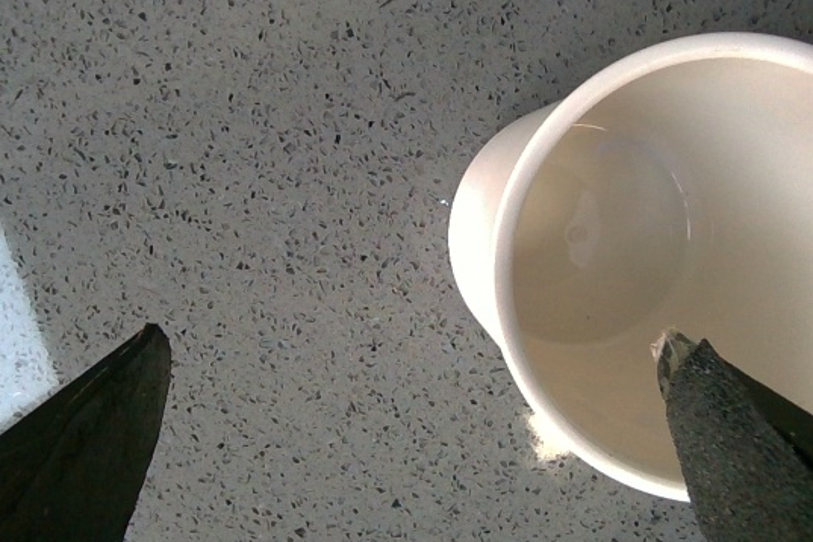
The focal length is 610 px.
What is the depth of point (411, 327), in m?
0.207
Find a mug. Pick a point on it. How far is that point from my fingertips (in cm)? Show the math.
Where the fingertips would meet: at (407, 348), depth ≈ 10.2 cm
Mug: at (666, 197), depth ≈ 20.0 cm
Ahead = object depth - fingertip depth = 20.0 - 10.2 = 9.8 cm
Right of the fingertips ≈ 9.5 cm
Down from the fingertips ≈ -2.9 cm
Straight-line distance = √(ahead² + right² + down²) = √(9.8² + 9.5² + (-2.9)²) = 14.0 cm
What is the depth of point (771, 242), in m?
0.169
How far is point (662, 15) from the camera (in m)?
0.201
